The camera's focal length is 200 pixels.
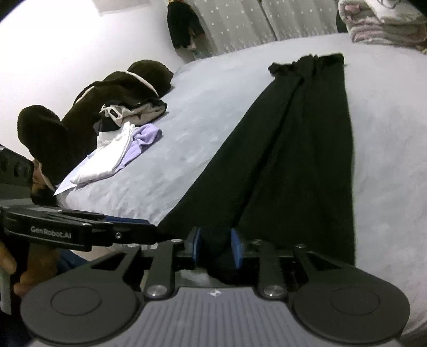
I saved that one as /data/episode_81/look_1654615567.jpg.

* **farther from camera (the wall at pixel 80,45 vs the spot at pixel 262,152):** The wall at pixel 80,45.
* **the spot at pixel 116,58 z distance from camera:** 1594 millimeters.
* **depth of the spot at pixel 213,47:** 2267 millimeters.
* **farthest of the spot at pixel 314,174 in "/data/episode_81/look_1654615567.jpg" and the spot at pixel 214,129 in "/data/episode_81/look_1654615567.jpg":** The spot at pixel 214,129 in "/data/episode_81/look_1654615567.jpg".
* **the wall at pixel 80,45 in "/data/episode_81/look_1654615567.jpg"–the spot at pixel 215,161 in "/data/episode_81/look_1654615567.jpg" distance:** 2107 millimeters.
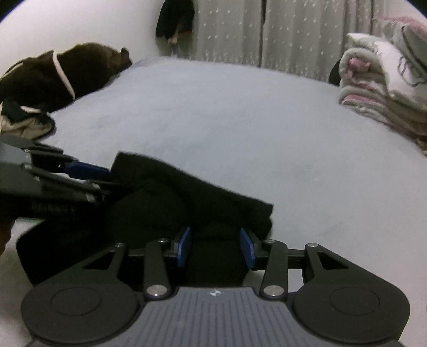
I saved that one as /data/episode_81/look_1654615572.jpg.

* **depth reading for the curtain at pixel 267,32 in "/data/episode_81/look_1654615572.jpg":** 1649 millimeters.
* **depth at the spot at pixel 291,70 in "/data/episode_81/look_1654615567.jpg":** 412 millimeters.
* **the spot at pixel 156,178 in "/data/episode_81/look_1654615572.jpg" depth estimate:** 171 millimeters.
